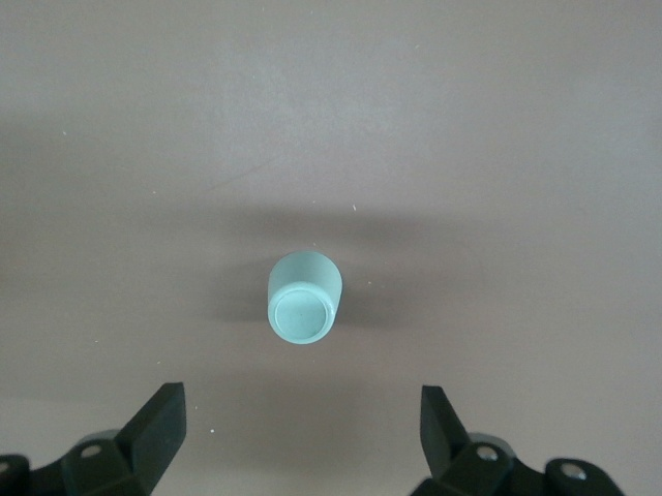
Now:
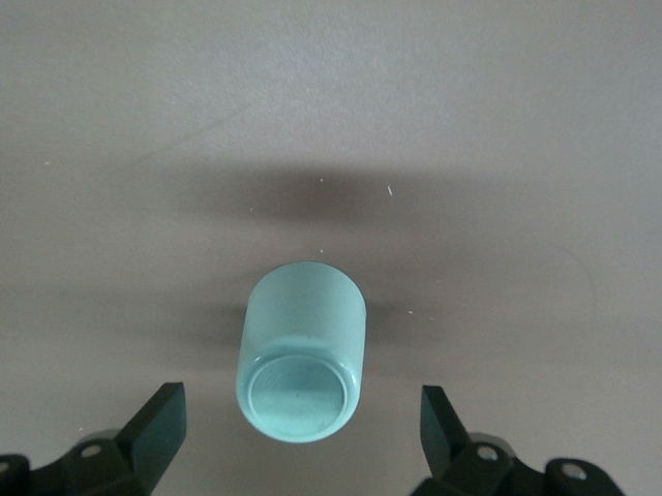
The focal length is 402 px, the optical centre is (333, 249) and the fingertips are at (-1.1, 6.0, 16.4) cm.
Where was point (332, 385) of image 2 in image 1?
[319, 307]
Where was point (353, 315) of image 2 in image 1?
[334, 281]
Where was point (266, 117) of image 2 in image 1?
[285, 166]
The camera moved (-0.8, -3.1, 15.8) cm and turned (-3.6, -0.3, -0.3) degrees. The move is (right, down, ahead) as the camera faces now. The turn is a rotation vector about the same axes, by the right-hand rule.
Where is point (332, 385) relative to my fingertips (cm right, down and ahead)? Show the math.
Same point in image 1: (319, 307)
Lens distortion: small
Corrected for the turn = (319, 307) rotated by (3.6, 0.3, 0.3) degrees = (321, 281)
Parallax in y = 281 - 385 = -104 px
Pixels from centre = 281 - 249 = 32 px
Depth = (focal length · move down - pixels from centre · move ahead) / parallax = (402 · (-3.1) - 32 · 15.8) / (-104) = (-1246.2 - 505.6) / (-104) = -1751.8 / (-104) = 16.8 cm
Right of the camera = (x - centre x) · depth / focal length = (332 - 333) · 16.8 / 402 = 0.0 cm
Down from the camera = (y - centre y) · depth / focal length = (385 - 249) · 16.8 / 402 = 5.7 cm
Offset = (right, down, depth) - fingertips = (0.0, 5.7, 16.8) - (-1.1, 6.0, 16.4) = (1.1, -0.3, 0.4) cm
Between the fingers? maybe
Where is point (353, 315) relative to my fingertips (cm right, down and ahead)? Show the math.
Same point in image 1: (334, 281)
Lens distortion: small
Corrected for the turn = (334, 281) rotated by (3.6, 0.3, 0.3) degrees = (336, 256)
Parallax in y = 256 - 315 = -59 px
Pixels from centre = 256 - 249 = 7 px
Depth = (focal length · move down - pixels from centre · move ahead) / parallax = (402 · (-3.1) - 7 · 15.8) / (-59) = (-1246.2 - 110.6) / (-59) = -1356.8 / (-59) = 23.0 cm
Right of the camera = (x - centre x) · depth / focal length = (353 - 333) · 23.0 / 402 = 1.1 cm
Down from the camera = (y - centre y) · depth / focal length = (315 - 249) · 23.0 / 402 = 3.8 cm
Offset = (right, down, depth) - fingertips = (1.1, 3.8, 23.0) - (-1.1, 6.0, 16.4) = (2.2, -2.2, 6.6) cm
Between the fingers? no
